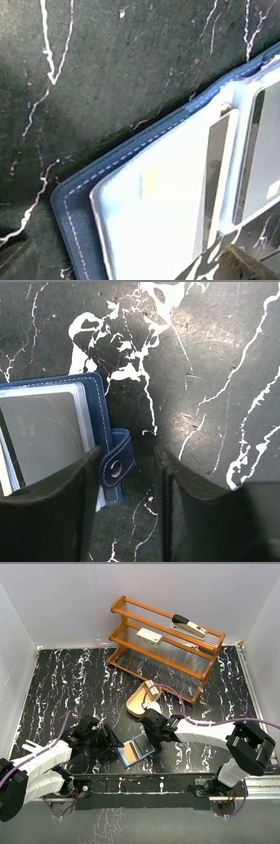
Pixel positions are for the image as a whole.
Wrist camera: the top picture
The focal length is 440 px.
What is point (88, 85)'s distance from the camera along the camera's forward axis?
0.13 meters

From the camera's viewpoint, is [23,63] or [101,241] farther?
[101,241]

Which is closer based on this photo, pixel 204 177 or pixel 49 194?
pixel 49 194

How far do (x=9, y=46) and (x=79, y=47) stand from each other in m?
0.02

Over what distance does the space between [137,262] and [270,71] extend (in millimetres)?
93

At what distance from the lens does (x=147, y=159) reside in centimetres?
15.0

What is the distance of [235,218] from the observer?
225mm

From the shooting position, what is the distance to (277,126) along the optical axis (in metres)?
0.20

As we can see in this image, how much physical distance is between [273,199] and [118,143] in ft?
0.41

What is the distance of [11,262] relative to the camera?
0.12 metres

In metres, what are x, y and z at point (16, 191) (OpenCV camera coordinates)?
(-0.037, 0.015, 0.130)

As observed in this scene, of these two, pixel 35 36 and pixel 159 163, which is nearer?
pixel 35 36

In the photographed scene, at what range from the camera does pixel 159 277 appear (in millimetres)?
200

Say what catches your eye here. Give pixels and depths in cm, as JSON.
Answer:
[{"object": "holder", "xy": [73, 215], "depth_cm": 14.5}]

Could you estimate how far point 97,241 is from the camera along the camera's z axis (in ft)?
0.52

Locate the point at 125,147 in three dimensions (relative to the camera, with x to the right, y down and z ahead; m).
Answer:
(-0.005, 0.003, 0.148)

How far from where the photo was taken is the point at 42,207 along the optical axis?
0.462ft
